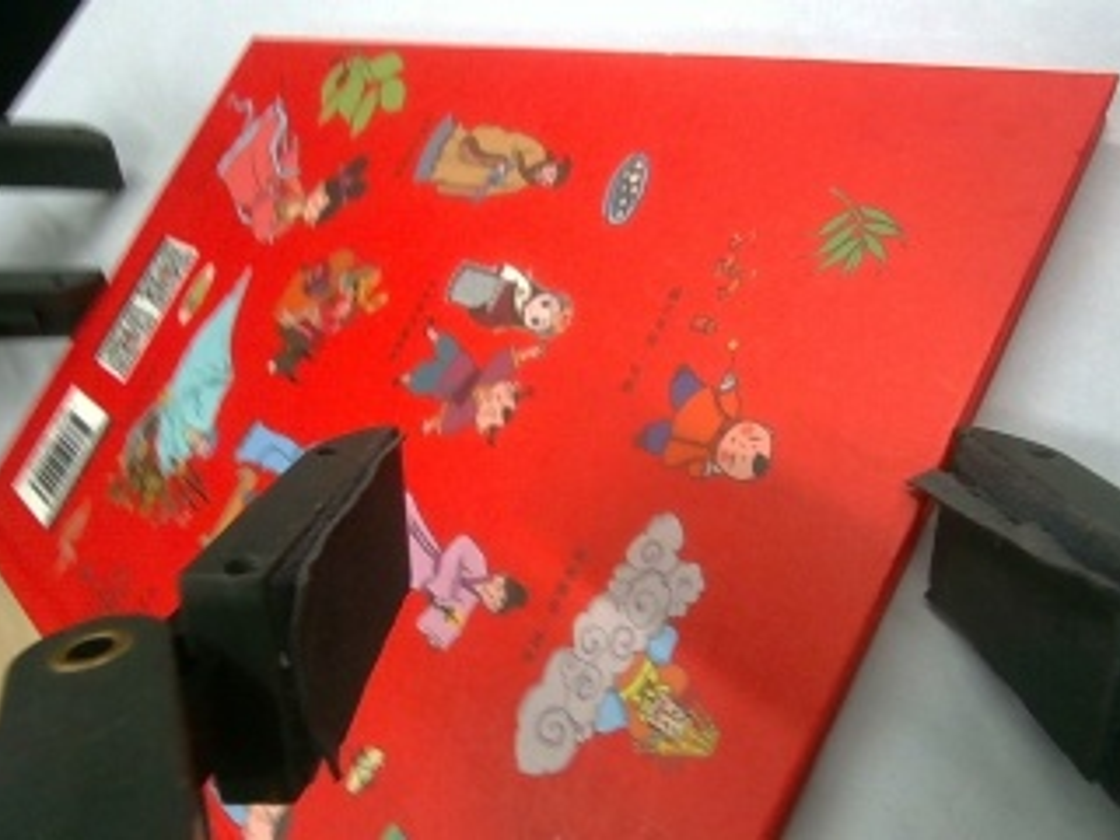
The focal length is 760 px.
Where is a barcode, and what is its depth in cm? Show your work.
Location: (61, 453)
Edge pixels: (28, 510), (93, 402)
Size in pixels = sqrt((93 - 28)^2 + (510 - 402)^2) = 126 px
Actual size ≈ 3.5 cm
Distance from the camera = focal length * actual size / size in pixels = 760 * 3.5 / 126 = 21.1 cm
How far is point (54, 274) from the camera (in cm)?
22.9
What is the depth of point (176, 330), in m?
0.206
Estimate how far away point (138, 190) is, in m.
0.272
